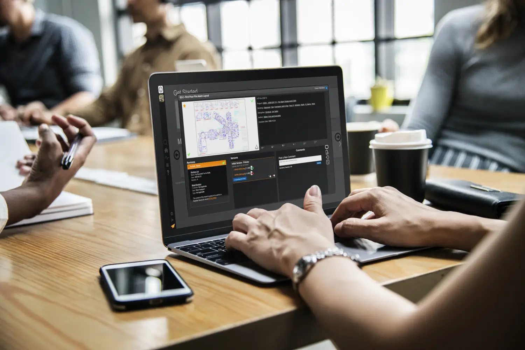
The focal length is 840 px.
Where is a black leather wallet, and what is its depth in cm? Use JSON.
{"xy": [469, 197], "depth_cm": 108.7}
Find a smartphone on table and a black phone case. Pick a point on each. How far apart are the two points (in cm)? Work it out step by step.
Smartphone on table: at (143, 285), depth ≈ 86.9 cm
Black phone case: at (142, 302), depth ≈ 83.7 cm
Offset across the image ≈ 1.4 cm
Depth offset = 86.9 − 83.7 = 3.2 cm
Total distance = √(offset across the image² + depth offset²) = √(1.4² + 3.2²) = 3.5 cm
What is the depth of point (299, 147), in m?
1.08
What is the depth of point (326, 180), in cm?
109.6
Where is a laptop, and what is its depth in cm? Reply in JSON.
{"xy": [247, 154], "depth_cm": 104.2}
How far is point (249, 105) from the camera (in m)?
1.05
